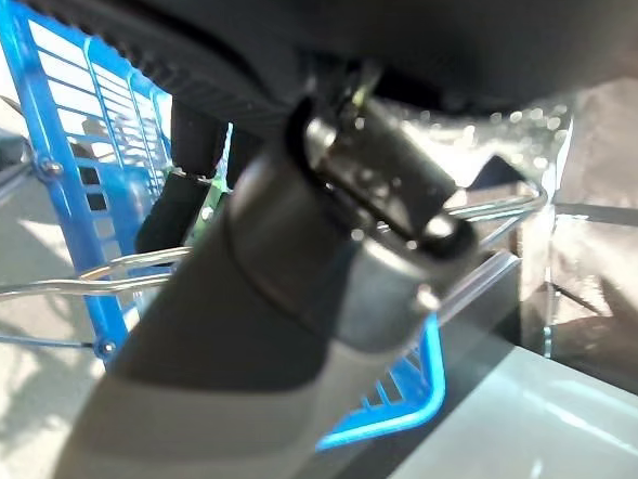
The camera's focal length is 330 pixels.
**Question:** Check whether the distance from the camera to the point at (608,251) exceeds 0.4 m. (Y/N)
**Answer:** Y.

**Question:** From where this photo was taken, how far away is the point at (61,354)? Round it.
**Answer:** Maybe 40 cm.

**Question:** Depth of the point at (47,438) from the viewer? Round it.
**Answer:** Approximately 40 cm.

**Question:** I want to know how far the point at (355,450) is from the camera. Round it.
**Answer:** Looks like 64 cm.

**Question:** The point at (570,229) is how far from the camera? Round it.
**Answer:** It's roughly 87 cm from the lens.

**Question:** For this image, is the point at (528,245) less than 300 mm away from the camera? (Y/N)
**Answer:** N.

